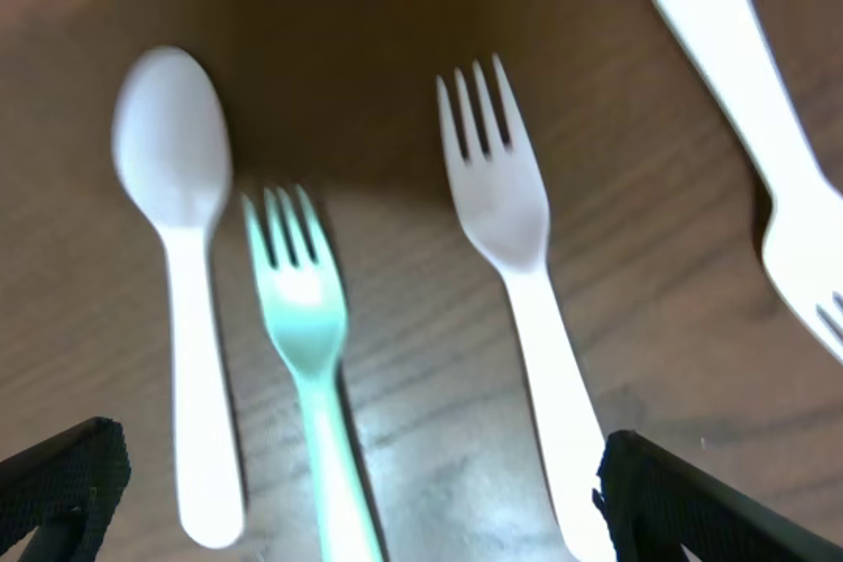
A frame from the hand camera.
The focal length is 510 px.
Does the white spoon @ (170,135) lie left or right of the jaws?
left
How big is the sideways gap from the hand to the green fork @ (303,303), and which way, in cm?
1.7 left
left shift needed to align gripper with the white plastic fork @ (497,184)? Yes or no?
no
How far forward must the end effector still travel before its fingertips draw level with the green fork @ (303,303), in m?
0.067
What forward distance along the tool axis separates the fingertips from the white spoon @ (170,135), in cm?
8.2
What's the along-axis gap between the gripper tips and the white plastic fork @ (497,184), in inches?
2.9
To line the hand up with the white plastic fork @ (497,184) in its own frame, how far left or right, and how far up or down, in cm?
4.0 right and 3.5 up
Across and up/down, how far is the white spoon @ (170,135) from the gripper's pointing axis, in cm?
5.6 left and 4.8 up
